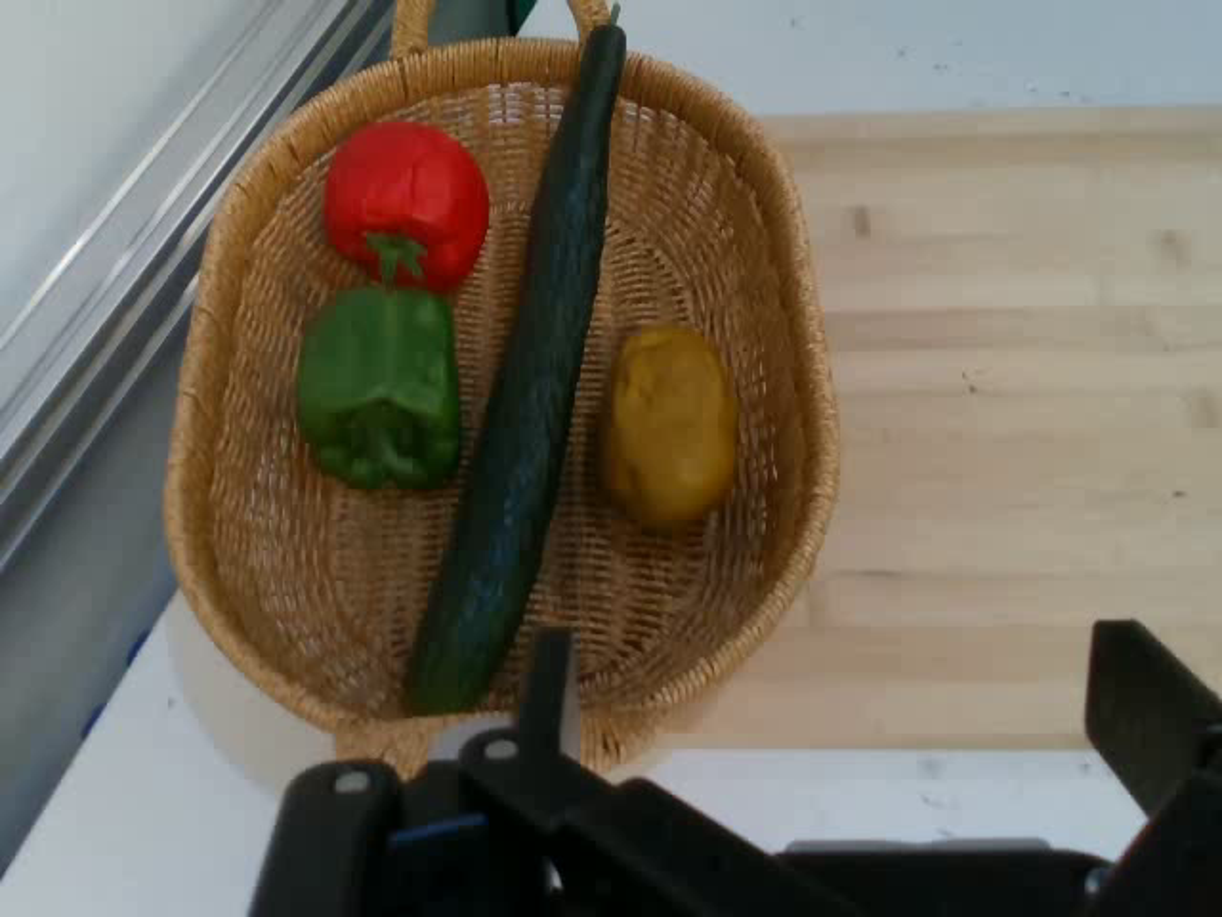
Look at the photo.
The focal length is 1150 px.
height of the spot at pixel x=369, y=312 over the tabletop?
about 7.1 cm

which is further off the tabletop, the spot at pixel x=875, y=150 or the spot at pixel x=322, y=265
the spot at pixel x=322, y=265

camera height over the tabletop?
about 45.7 cm

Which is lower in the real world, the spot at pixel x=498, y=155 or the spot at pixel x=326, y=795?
the spot at pixel x=498, y=155

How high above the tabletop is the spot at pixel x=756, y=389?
about 2.4 cm

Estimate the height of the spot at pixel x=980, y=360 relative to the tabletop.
about 0.0 cm

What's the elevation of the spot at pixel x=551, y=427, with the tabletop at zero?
about 5.1 cm

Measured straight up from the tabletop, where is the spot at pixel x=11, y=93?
about 8.8 cm

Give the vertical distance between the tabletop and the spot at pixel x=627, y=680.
about 1.5 cm

